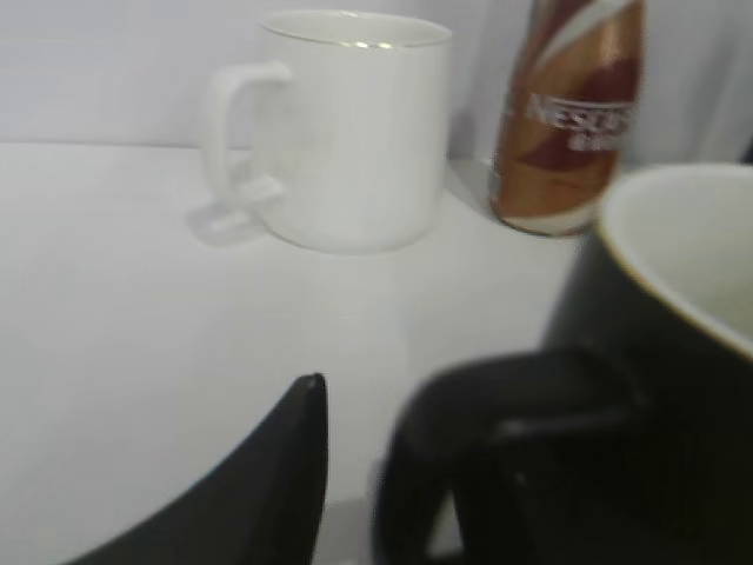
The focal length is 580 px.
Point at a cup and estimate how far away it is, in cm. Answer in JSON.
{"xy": [351, 85], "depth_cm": 21.5}
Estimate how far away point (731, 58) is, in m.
0.359
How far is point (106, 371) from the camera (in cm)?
17.7
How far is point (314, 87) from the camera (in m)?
0.217
